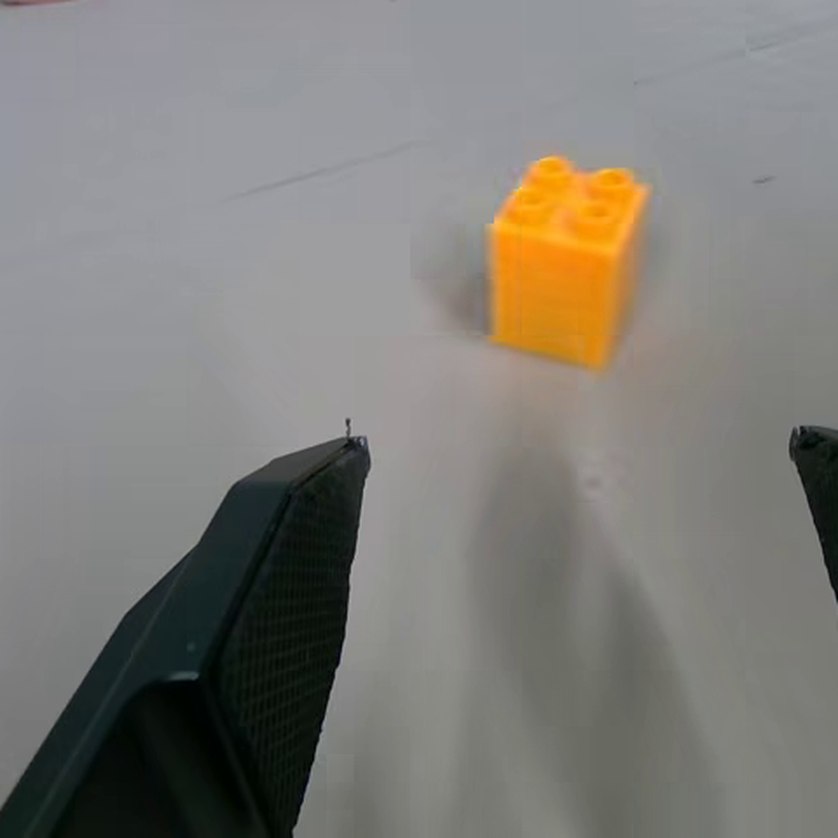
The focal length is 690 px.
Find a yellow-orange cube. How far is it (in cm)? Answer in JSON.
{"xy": [566, 262], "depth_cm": 16.5}
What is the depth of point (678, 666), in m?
0.137
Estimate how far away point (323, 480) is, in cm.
8.2
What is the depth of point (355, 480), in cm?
9.6
